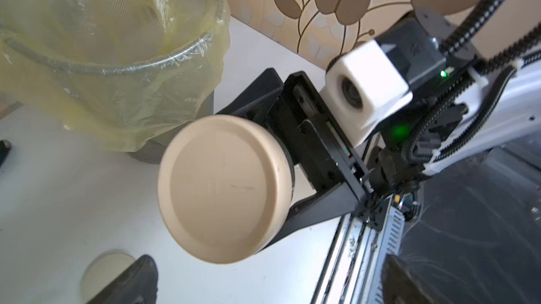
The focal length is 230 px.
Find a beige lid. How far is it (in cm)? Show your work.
Pixel: (226, 185)
Edges: (158, 182), (291, 196)
Apparent span = √((291 − 158)² + (196 − 182)²) = 134 px
Real span ≈ 7.9 cm
Depth = focal length × real span / apparent span = 230 × 7.9 / 134 = 13.6 cm
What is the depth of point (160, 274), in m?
0.39
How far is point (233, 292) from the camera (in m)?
0.40
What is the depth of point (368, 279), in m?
0.44
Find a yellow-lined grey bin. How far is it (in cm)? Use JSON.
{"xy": [108, 12], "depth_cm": 39.1}
